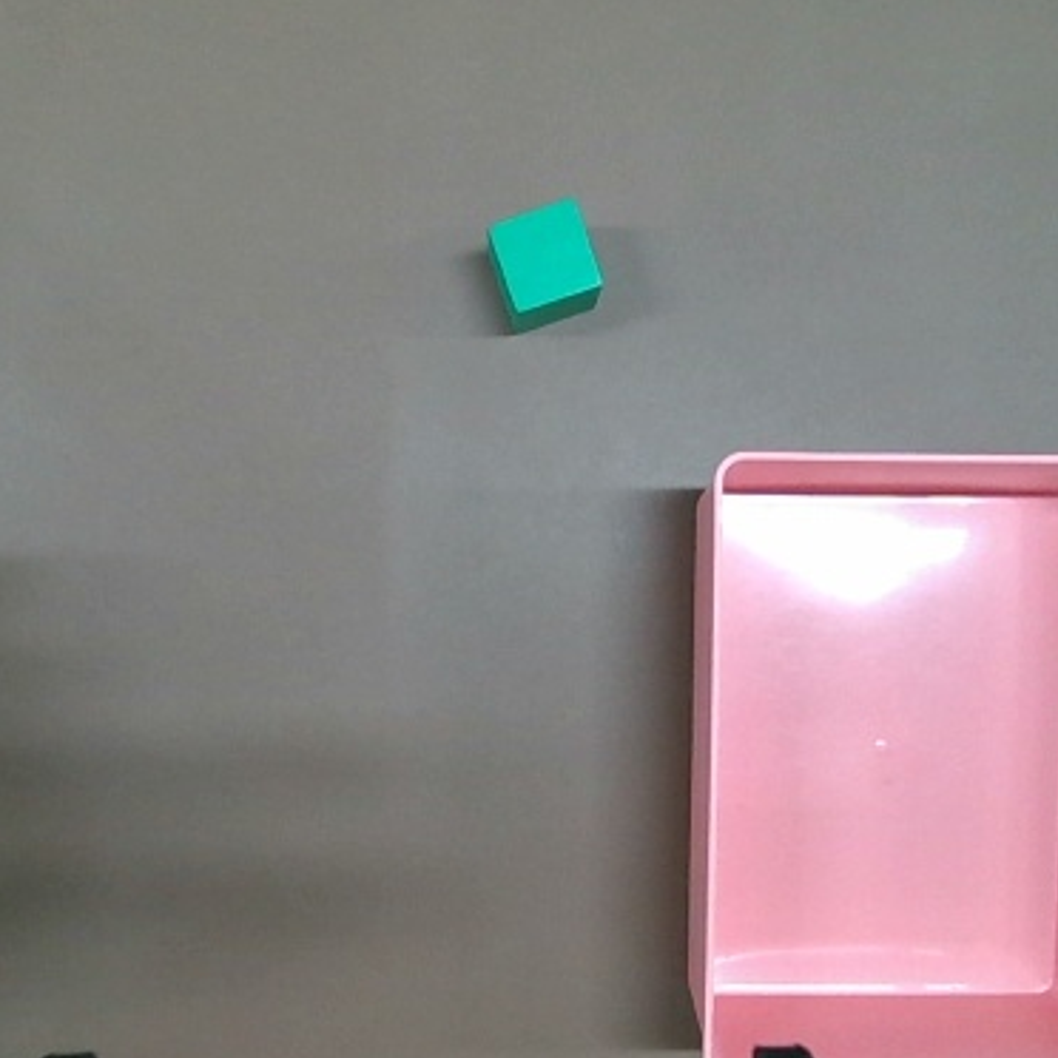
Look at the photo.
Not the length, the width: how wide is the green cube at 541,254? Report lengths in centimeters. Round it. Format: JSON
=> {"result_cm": 5}
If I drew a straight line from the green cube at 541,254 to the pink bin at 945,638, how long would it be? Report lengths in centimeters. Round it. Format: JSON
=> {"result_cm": 32}
